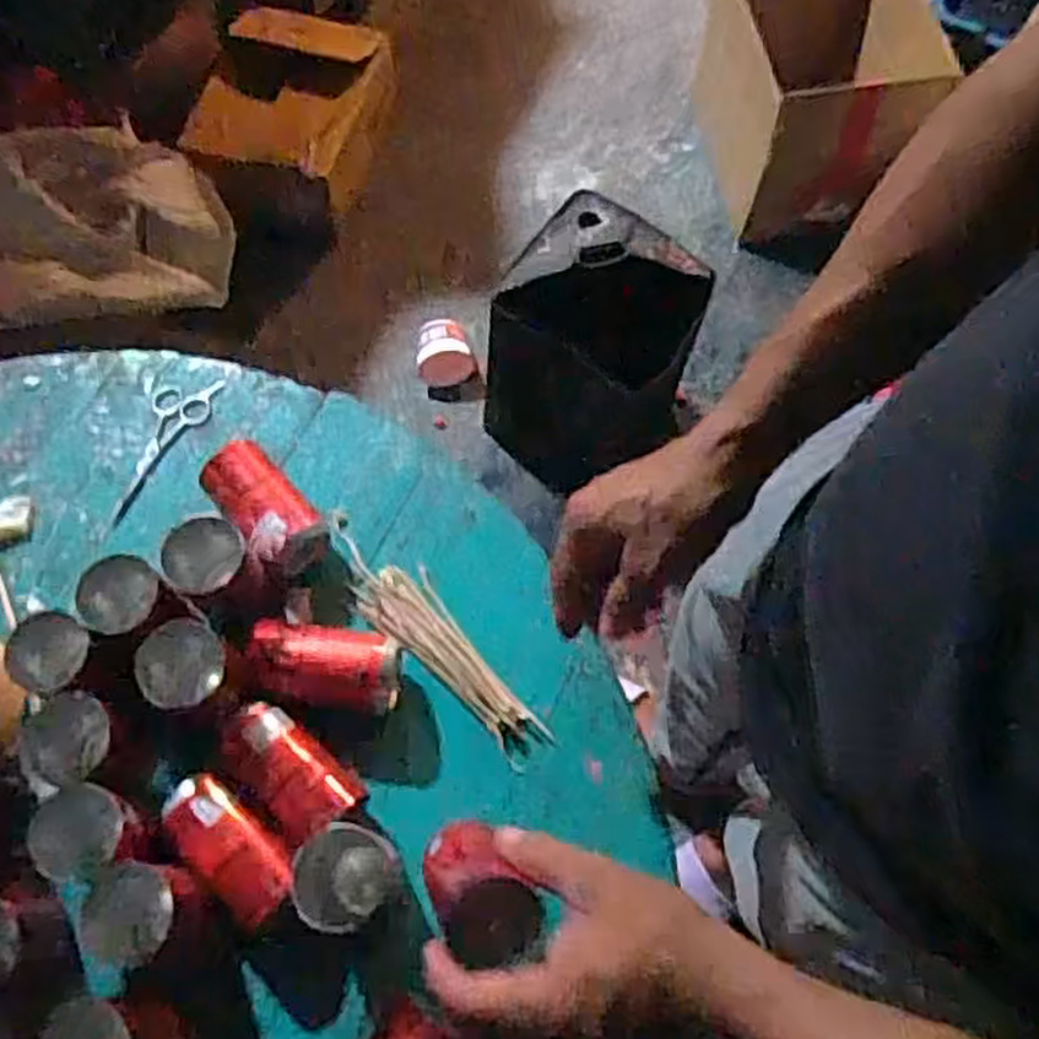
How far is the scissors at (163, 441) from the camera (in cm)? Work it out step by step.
Opposite edges: (225, 386), (111, 521)
True size parallel to the image plane ≈ 14.0 cm
Apparent size = sqrt((225 - 111)^2 + (521 - 386)^2) = 177 px
Focal length ≈ 950 px
Distance = focal length * true size / apparent size = 950 * 14.0 / 177 = 75.1 cm
